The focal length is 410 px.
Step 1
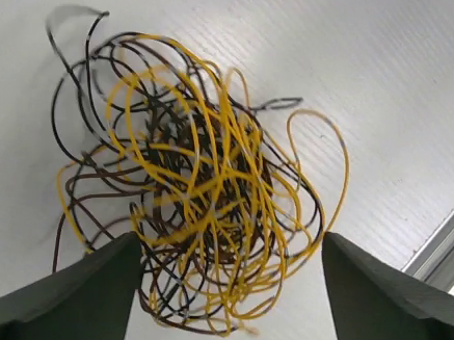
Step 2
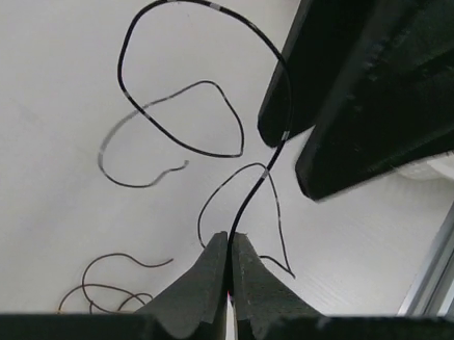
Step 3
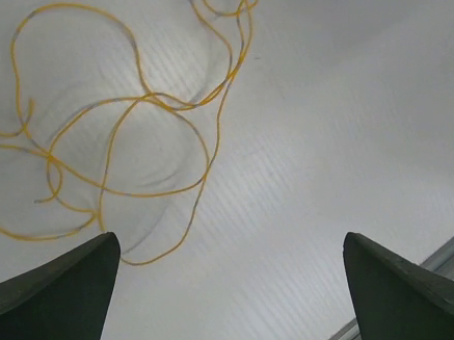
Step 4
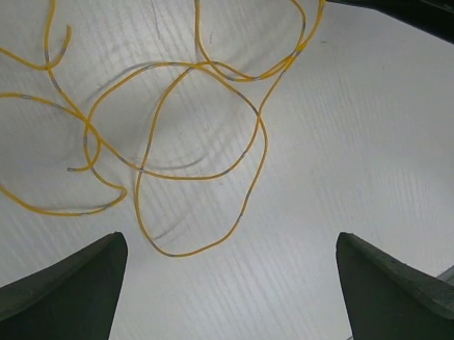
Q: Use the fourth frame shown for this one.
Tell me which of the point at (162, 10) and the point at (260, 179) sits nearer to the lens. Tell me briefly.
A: It looks like the point at (162, 10) is nearer.
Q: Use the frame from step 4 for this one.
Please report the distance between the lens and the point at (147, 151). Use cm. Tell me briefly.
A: 21.5 cm.
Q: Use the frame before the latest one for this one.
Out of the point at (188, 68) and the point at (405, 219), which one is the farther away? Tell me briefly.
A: I'd go with the point at (405, 219).
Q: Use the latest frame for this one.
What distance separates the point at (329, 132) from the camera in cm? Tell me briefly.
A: 25.5 cm.
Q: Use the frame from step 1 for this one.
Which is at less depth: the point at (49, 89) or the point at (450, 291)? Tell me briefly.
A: The point at (49, 89), I think.
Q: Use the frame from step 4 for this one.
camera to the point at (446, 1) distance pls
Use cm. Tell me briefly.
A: The camera is 16.0 cm from the point at (446, 1).
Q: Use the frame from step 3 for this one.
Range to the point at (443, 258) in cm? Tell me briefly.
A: Approximately 35.7 cm.
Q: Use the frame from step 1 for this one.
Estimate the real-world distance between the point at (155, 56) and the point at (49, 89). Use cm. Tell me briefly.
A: approx 5.5 cm
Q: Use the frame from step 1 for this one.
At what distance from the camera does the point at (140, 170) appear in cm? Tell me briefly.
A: 21.8 cm, roughly.
